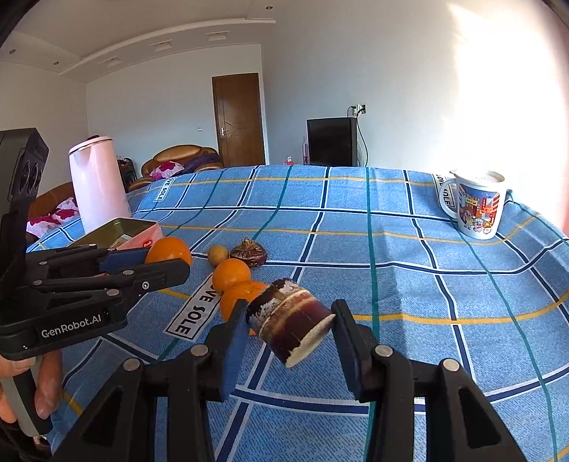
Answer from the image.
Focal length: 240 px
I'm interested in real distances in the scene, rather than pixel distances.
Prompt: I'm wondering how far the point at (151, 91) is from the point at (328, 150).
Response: 362 centimeters.

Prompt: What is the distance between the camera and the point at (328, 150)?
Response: 185 centimeters.

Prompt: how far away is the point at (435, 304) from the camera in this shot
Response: 17 centimeters.

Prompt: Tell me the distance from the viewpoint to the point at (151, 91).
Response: 321 centimeters.

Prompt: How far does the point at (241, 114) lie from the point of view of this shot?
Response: 405 centimeters.

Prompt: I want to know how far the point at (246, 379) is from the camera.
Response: 13 centimeters.

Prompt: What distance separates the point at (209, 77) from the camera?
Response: 350 centimeters.

